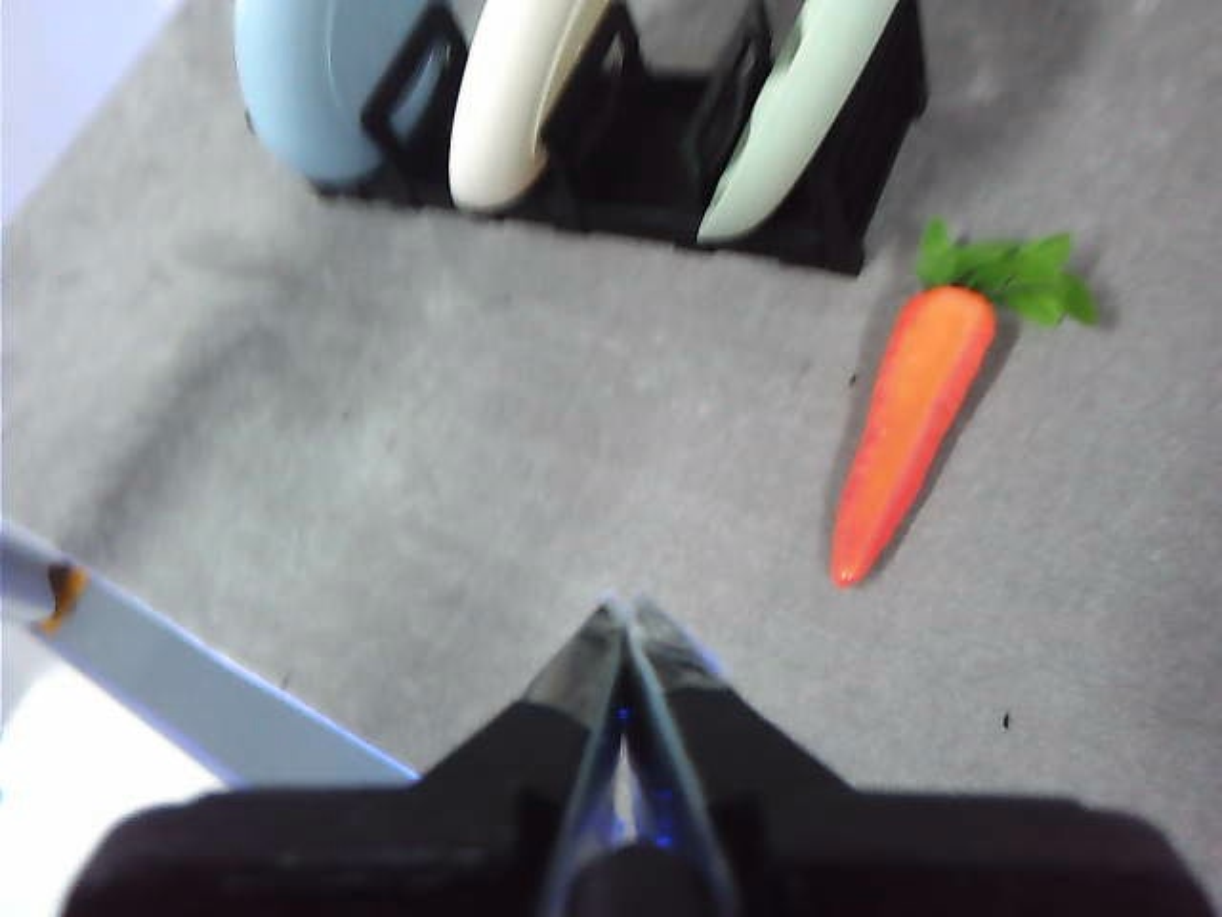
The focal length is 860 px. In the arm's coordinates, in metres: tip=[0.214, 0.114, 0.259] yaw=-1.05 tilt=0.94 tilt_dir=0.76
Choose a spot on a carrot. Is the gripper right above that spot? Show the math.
Carrot: pixel (909, 432)
Where the gripper would land: (817, 831)
Error right in the image ≈ 0.059 m
Error up in the image ≈ 0.149 m
Image right, in the arm's axes = (cos(yaw), sin(yaw)) = (cos(-1.05), sin(-1.05)) = (0.498, -0.867)
Image up, in the arm's axes = (-sin(yaw), cos(yaw)) = (0.867, 0.498)
Move = error right × image right + error up × image up = 0.059 × (0.498, -0.867) + 0.149 × (0.867, 0.498) = (0.159, 0.023) m
Target = tip + move = (0.214, 0.114) + (0.159, 0.023) = (0.373, 0.137) m
Length of the move = √(0.159² + 0.023²) = 0.161 m
Lined up (within 0.02 m)? 0.161 ≥ 0.02, so no
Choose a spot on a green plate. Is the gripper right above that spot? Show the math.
Green plate: pixel (793, 115)
Where the gripper would land: (817, 831)
Error right in the image ≈ 0.032 m (measured in the arm's xy plane; from this camera angle, the point appears left of the landing spot)
Error up in the image ≈ 0.236 m
Image right, in the arm's axes = (cos(yaw), sin(yaw)) = (cos(-1.05), sin(-1.05)) = (0.498, -0.867)
Image up, in the arm's axes = (-sin(yaw), cos(yaw)) = (0.867, 0.498)
Move = error right × image right + error up × image up = 0.032 × (0.498, -0.867) + 0.236 × (0.867, 0.498) = (0.221, 0.090) m
Target = tip + move = (0.214, 0.114) + (0.221, 0.090) = (0.435, 0.204) m
Length of the move = √(0.221² + 0.090²) = 0.239 m
Lined up (within 0.02 m)? 0.239 ≥ 0.02, so no
